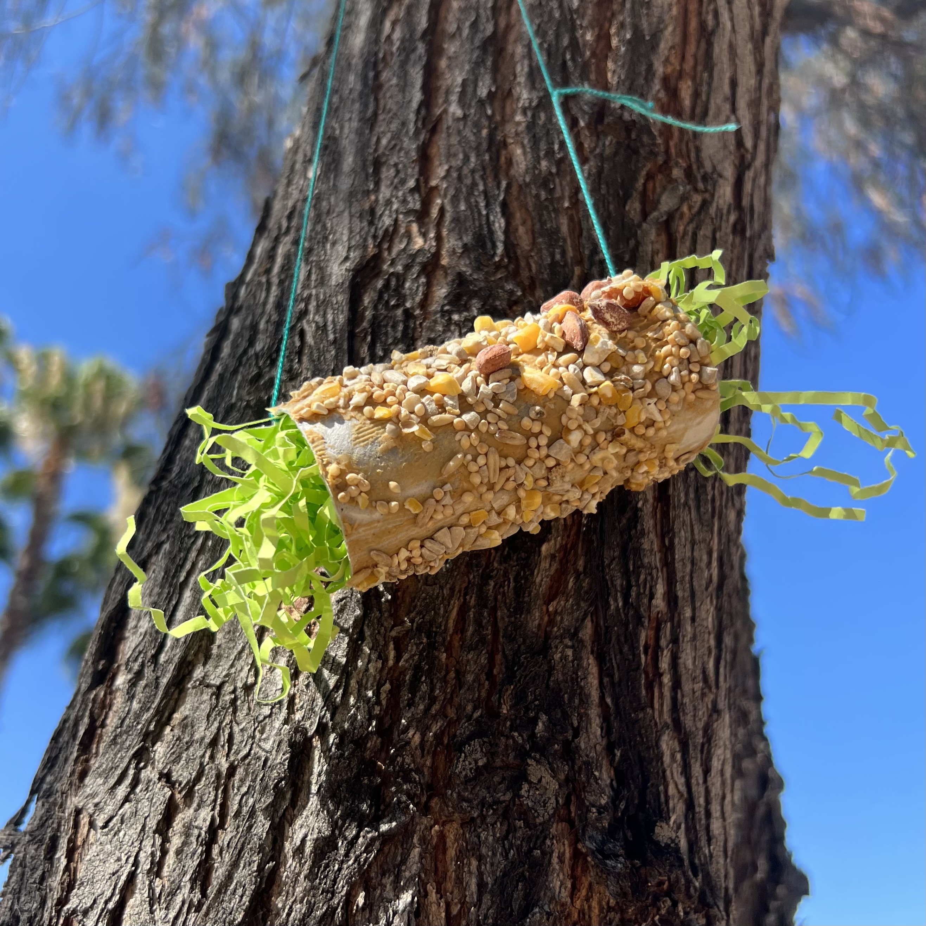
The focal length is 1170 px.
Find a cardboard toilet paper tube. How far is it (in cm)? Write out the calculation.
Pixel: (510, 423)
Edge pixels: (332, 490), (707, 353)
Apparent size = sqrt((707 - 332)**2 + (490 - 353)**2) = 399 px
Physical size ~ 9.8 cm
Distance = focal length * physical size / apparent size = 1170 * 9.8 / 399 = 28.7 cm
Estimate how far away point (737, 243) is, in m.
0.416
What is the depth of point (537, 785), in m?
0.318
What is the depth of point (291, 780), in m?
0.314
